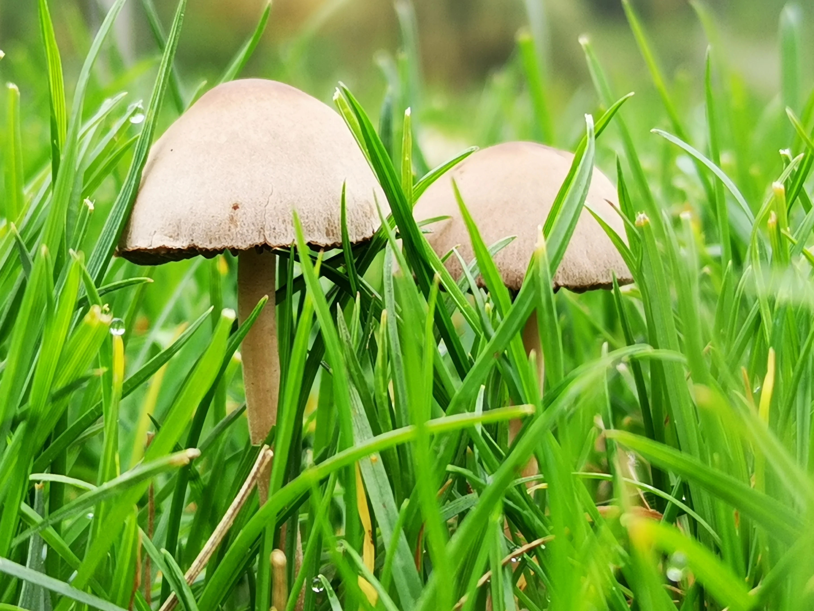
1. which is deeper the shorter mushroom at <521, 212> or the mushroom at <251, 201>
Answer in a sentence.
Seen from the camera, of the shorter mushroom at <521, 212> and the mushroom at <251, 201> the further one is the shorter mushroom.
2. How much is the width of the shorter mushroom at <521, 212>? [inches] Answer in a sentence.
The width of the shorter mushroom at <521, 212> is 1.2in.
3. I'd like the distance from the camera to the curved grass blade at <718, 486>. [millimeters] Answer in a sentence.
The estimated depth of the curved grass blade at <718, 486> from the camera is 107mm.
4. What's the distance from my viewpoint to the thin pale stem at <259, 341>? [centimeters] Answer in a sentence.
The z-distance from the camera to the thin pale stem at <259, 341> is 14.7cm.
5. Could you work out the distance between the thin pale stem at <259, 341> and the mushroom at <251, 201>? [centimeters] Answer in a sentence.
Measured point to point, the thin pale stem at <259, 341> and the mushroom at <251, 201> are 2.0cm apart.
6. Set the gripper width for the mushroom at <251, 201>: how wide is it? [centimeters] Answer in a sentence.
The real-world width of the mushroom at <251, 201> is close to 2.9cm.
